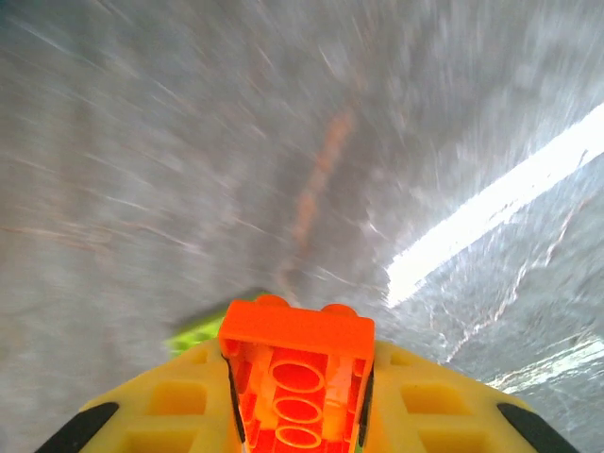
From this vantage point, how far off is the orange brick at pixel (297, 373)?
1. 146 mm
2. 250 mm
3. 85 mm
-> 3
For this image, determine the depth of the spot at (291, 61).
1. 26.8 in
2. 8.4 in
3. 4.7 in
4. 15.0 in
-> 3
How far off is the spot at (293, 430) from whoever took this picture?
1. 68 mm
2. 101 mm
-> 2
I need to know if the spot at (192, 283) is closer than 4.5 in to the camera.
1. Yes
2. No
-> 2
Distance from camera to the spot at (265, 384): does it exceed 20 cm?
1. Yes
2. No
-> 2
